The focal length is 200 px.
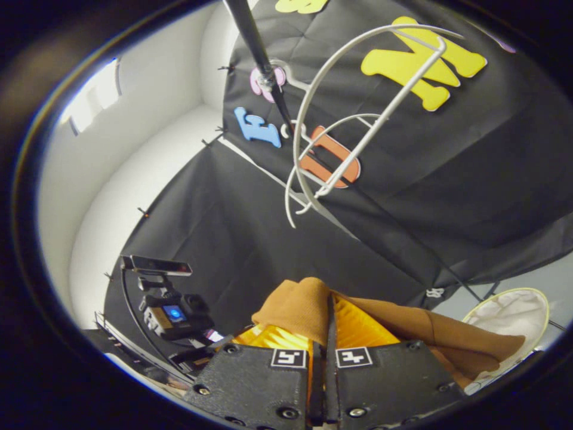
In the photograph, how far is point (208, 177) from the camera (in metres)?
1.188

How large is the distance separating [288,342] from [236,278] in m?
1.274

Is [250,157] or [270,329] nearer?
[270,329]

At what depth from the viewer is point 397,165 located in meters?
0.603

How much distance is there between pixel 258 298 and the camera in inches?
46.11

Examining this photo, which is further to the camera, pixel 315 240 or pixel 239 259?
pixel 239 259

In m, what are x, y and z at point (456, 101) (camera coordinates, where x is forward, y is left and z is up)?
(0.272, -0.435, 0.368)

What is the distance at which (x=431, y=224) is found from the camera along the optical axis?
0.681 m

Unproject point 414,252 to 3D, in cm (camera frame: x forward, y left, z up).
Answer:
(87.8, -70.4, -23.8)

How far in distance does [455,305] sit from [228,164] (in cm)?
169.6

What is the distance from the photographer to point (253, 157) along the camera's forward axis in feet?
3.882

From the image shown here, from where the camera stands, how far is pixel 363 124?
562 millimetres

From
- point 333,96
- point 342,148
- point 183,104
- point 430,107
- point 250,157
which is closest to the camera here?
point 430,107

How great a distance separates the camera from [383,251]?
1010 millimetres

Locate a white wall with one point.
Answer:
(117, 173)

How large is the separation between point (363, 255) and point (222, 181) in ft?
3.304

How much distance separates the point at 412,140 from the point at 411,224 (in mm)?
481

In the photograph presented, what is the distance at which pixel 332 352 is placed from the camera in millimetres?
67
